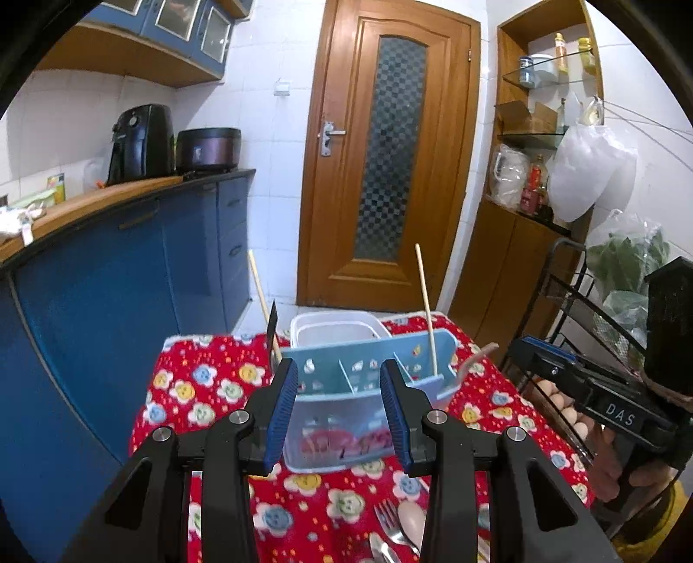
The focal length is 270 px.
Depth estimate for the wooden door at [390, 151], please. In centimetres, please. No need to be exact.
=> 121cm
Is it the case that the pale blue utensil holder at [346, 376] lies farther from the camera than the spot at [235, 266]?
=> No
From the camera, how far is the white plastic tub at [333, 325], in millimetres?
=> 405mm
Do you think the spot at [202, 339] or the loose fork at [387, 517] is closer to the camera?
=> The loose fork at [387, 517]
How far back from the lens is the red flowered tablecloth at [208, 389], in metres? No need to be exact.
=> 0.34m
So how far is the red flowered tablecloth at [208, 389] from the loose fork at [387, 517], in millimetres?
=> 291mm
